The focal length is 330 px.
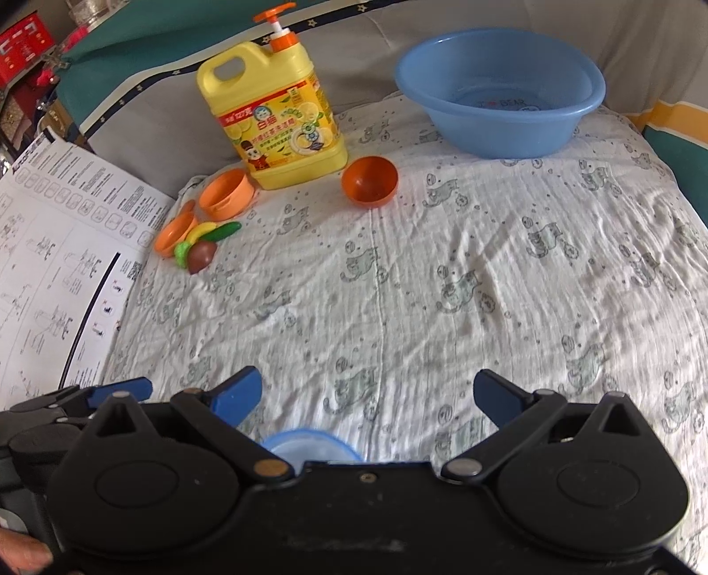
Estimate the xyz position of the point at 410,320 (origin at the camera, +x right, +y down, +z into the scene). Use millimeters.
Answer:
(38, 24, 284)

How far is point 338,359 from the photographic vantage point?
28.4 centimetres

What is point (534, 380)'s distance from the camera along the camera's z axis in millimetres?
218

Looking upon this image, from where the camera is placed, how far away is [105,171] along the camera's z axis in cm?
55.5

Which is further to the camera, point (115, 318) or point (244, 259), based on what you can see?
point (115, 318)

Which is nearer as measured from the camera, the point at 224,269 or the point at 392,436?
the point at 392,436

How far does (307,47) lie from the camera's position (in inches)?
17.04

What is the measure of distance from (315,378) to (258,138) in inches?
12.62

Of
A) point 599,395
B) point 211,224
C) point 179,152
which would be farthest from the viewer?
point 179,152

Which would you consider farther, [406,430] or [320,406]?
[320,406]

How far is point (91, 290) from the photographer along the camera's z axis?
0.454 meters

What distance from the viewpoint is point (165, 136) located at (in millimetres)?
538

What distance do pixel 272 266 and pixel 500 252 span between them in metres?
0.252

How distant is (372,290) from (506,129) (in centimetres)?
22.1

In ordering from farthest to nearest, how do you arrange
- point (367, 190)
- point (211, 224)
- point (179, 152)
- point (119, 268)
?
point (179, 152) > point (119, 268) > point (211, 224) > point (367, 190)

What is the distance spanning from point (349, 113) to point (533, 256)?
0.367 meters

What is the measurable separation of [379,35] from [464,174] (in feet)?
0.960

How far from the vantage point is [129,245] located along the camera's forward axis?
544mm

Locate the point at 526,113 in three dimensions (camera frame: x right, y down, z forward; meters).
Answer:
(0.154, -0.173, 0.257)

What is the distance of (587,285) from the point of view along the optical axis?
0.242 metres

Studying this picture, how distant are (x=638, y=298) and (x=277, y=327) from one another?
0.348 m

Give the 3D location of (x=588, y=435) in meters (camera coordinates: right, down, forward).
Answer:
(0.050, 0.033, 0.057)

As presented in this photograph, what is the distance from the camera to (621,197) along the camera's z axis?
0.275 m
